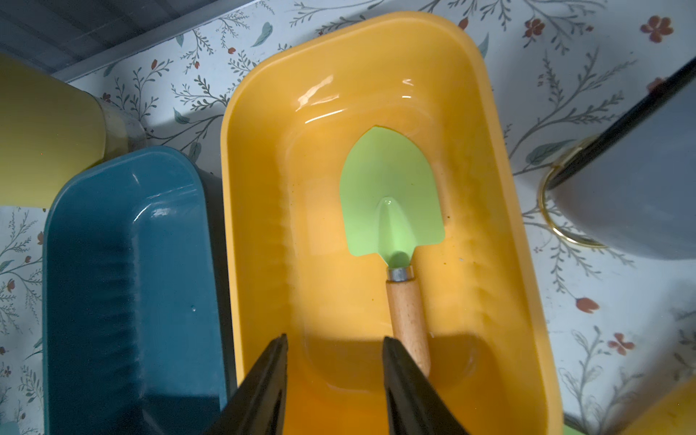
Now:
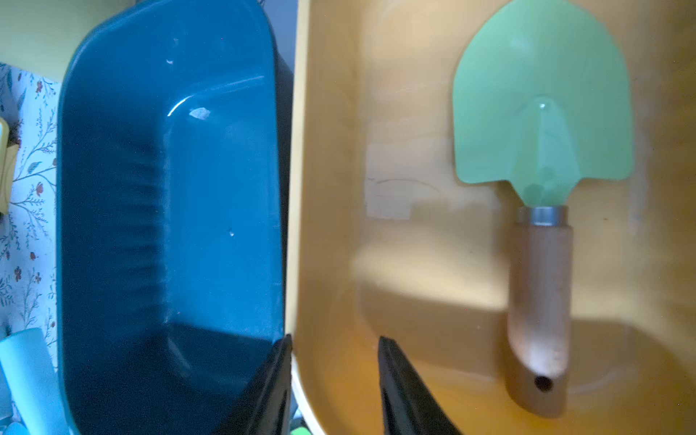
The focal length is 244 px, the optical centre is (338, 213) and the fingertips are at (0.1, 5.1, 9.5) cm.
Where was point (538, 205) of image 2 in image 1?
[395, 267]
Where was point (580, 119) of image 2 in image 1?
[410, 209]
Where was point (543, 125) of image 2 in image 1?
[391, 214]
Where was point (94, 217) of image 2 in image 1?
[74, 316]
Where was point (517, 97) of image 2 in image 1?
[375, 197]
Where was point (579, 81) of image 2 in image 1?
[407, 184]
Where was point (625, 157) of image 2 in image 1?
[440, 229]
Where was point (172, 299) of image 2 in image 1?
[146, 375]
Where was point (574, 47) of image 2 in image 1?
[401, 163]
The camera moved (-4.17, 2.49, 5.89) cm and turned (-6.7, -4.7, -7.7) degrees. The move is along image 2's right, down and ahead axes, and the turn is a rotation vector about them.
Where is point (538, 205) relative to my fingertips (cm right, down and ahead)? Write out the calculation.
Match in image 1: (395, 267)
Lens distortion: small
Corrected for the turn = (395, 267) rotated by (6.7, 4.7, 7.7) degrees = (409, 247)
Shift in x = 409 - 538 = -129 px
Pixels from centre = 409 - 338 = 71 px
Depth = (focal length * move right - pixels from centre * move ahead) / shift = (244 * (-4.17) - 71 * 5.89) / (-129) = (-1017.48 - 418.19) / (-129) = -1435.67 / (-129) = 11.1 cm
Right of the camera = (x - centre x) * depth / focal length = (538 - 338) * 11.1 / 244 = 9.1 cm
Down from the camera = (y - centre y) * depth / focal length = (205 - 213) * 11.1 / 244 = -0.4 cm
Offset = (right, down, depth) - fingertips = (9.1, -0.4, 11.1) - (0.1, 5.1, 9.5) = (9.0, -5.5, 1.6) cm
Between the fingers? no
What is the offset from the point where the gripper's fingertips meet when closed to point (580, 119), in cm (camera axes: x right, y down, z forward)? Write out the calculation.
Match in image 1: (410, 209)
Lens distortion: small
Corrected for the turn = (410, 209) rotated by (6.7, 4.7, 7.7) degrees = (435, 191)
Shift in x = 435 - 580 = -145 px
Pixels from centre = 435 - 338 = 97 px
Depth = (focal length * move right - pixels from centre * move ahead) / shift = (244 * (-4.17) - 97 * 5.89) / (-145) = (-1017.48 - 571.33) / (-145) = -1588.81 / (-145) = 11.0 cm
Right of the camera ≈ 11.0 cm
Down from the camera ≈ -4.0 cm
Offset = (right, down, depth) - fingertips = (11.0, -4.0, 11.0) - (0.1, 5.1, 9.5) = (10.9, -9.1, 1.5) cm
Between the fingers? no
